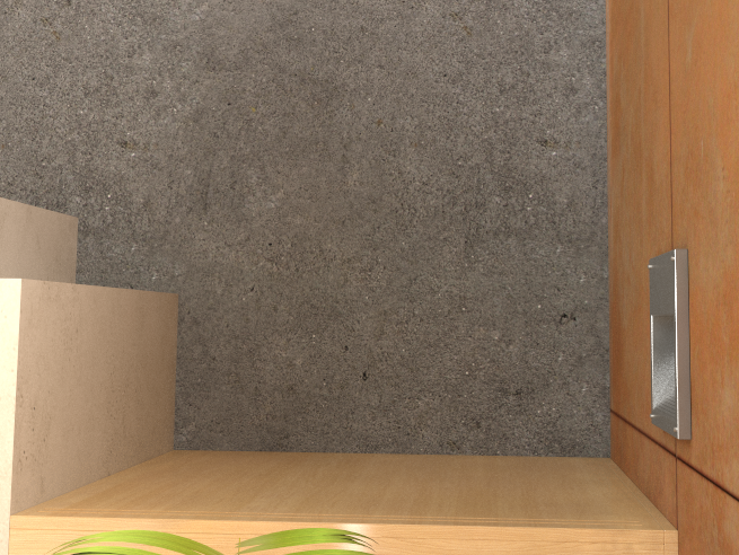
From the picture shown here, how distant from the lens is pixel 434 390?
90.6 inches

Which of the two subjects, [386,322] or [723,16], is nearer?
[723,16]

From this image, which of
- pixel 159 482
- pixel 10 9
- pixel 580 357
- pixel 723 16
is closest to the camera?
pixel 723 16

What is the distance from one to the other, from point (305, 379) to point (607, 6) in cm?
111

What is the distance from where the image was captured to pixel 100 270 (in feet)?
7.89

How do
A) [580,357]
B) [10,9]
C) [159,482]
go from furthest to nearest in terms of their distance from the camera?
[10,9]
[580,357]
[159,482]

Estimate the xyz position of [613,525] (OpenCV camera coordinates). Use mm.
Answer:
(363, 368, 1495)

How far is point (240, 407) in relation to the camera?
7.71ft

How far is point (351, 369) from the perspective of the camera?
2326 millimetres

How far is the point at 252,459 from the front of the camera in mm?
2201

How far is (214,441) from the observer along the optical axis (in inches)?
92.7

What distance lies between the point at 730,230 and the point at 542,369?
3.87 ft

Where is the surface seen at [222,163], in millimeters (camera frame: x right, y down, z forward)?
(-348, -272, 2383)

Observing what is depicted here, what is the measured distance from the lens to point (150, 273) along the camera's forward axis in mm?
2390

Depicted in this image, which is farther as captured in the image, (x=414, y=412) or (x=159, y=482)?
(x=414, y=412)

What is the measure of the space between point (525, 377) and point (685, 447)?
34.9 inches

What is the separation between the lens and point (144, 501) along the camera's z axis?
1.69 meters

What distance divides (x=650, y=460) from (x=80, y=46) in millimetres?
1642

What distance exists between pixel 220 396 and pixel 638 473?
0.99 metres

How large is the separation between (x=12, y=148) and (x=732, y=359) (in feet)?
6.17

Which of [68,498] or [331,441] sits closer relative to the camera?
[68,498]

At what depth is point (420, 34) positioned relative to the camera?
7.69 ft

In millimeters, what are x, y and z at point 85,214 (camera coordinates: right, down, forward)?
(-677, -151, 2416)
